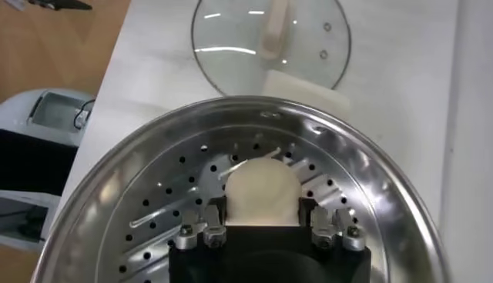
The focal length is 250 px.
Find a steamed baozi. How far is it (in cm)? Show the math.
Pixel: (260, 192)
Endpoints: (225, 191), (301, 191)
Size in pixels = 301 - 225 = 76 px
True size ≈ 6.9 cm
Distance = focal length × true size / size in pixels = 250 × 6.9 / 76 = 22.7 cm
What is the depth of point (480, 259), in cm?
39.6
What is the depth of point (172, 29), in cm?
43.8
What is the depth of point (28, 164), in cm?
69.8
